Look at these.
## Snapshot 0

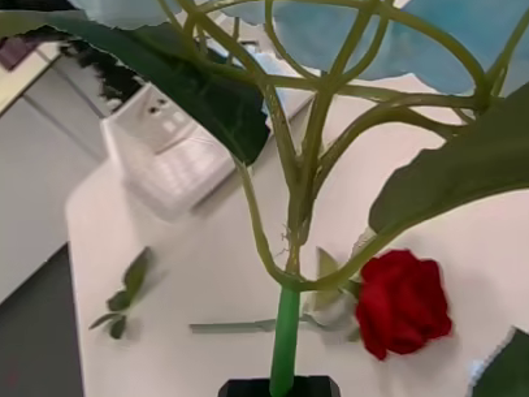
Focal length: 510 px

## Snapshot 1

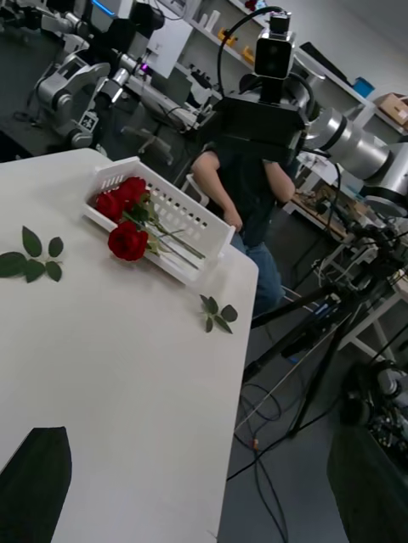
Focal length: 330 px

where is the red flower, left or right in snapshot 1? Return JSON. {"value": "left"}
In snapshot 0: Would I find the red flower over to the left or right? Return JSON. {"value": "right"}
